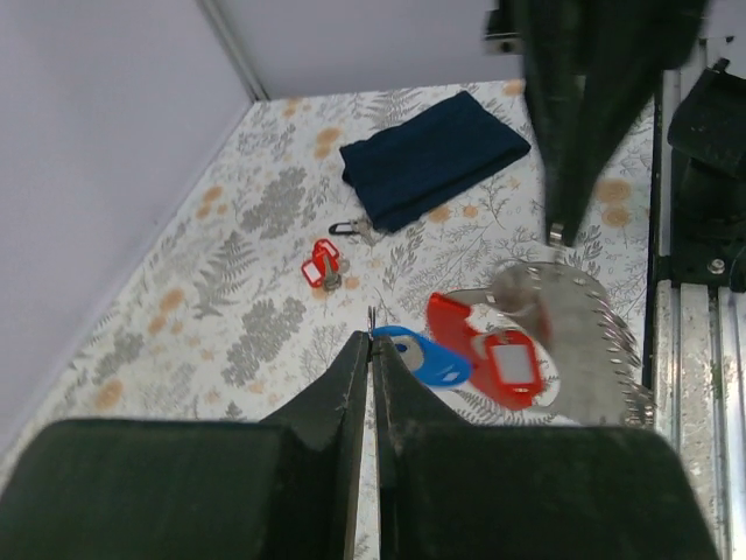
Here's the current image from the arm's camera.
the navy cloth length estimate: 0.216 metres
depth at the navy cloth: 0.615 metres
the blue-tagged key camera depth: 0.162 metres
